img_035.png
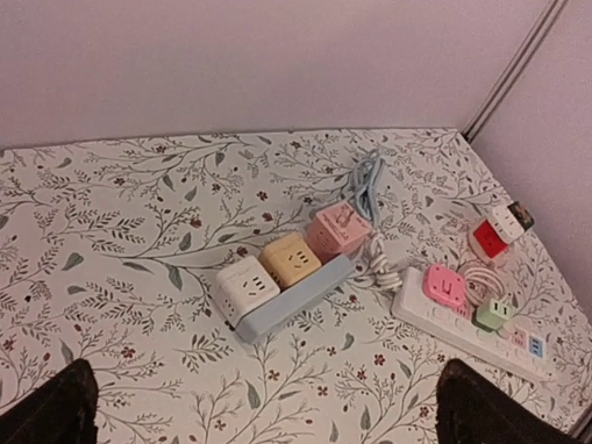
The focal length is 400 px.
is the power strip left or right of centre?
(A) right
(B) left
(A)
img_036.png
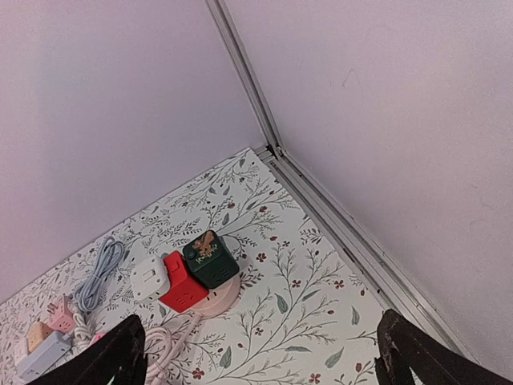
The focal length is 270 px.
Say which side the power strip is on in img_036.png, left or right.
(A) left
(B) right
(A)
